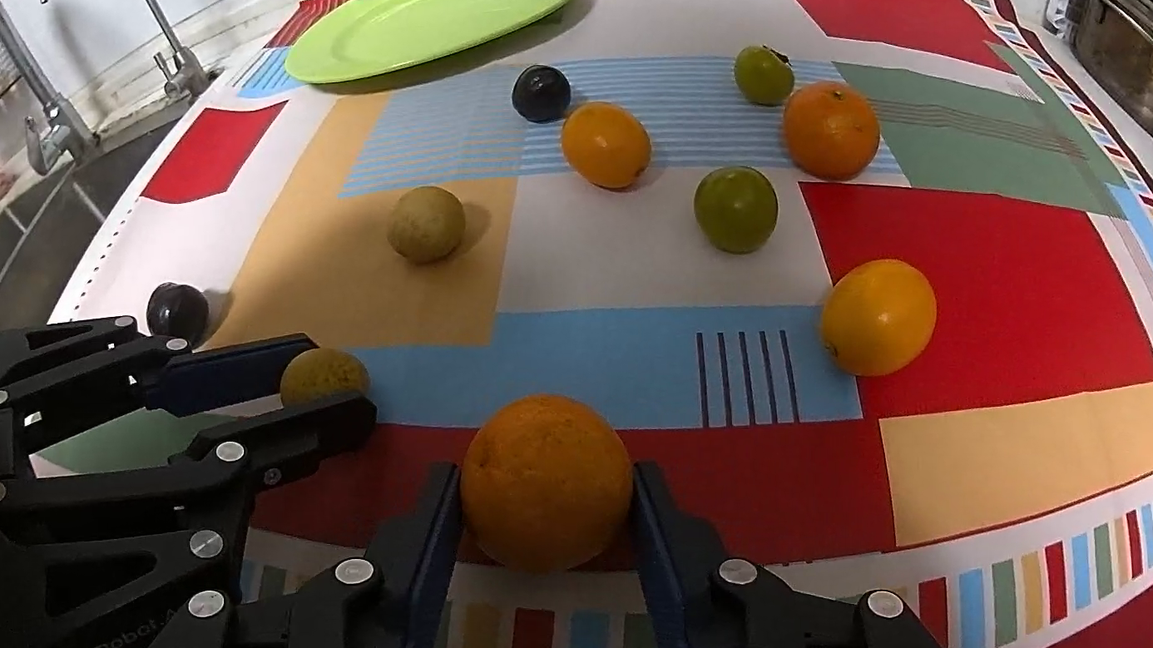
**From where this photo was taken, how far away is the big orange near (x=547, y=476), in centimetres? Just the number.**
9.8

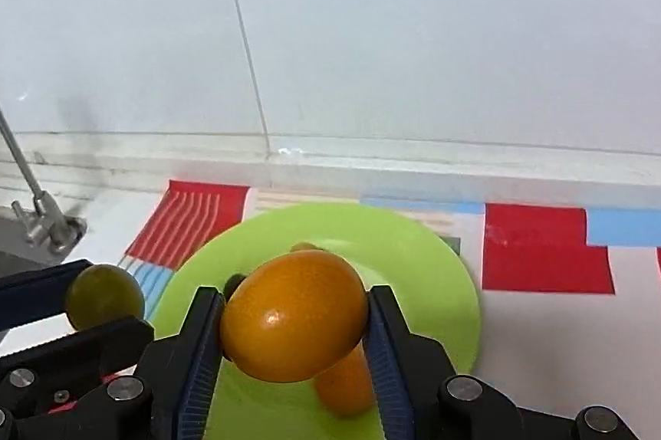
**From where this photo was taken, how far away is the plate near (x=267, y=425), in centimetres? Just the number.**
24.4

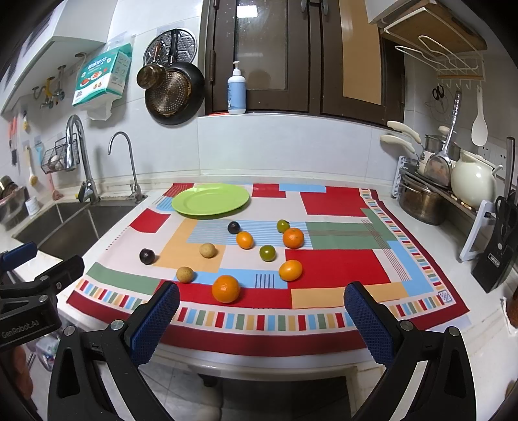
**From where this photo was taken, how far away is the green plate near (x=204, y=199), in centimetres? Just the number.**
56.2

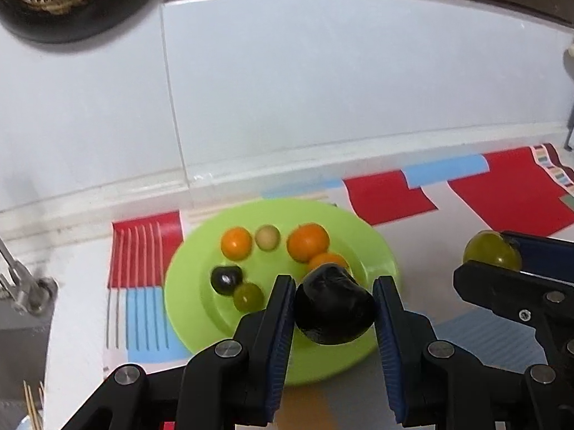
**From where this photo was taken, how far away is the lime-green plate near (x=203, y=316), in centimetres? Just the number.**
26.4

